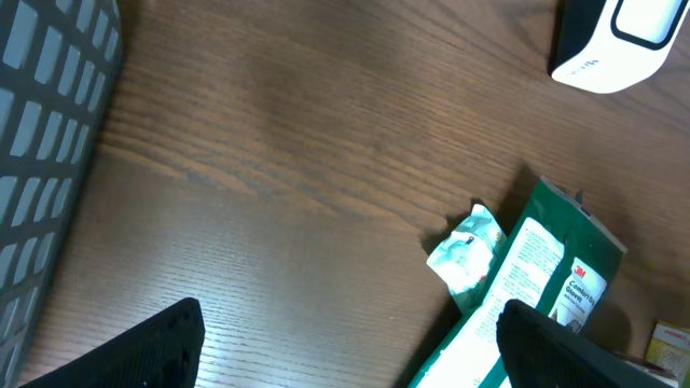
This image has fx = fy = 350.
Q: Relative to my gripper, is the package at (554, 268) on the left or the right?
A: right
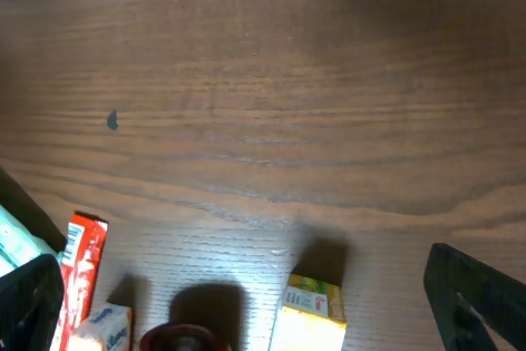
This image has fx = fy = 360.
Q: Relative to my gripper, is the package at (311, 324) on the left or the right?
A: right
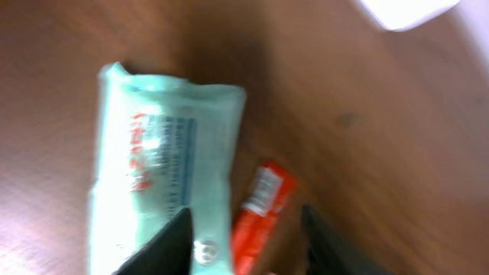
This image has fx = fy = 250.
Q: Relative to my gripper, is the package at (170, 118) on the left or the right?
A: left
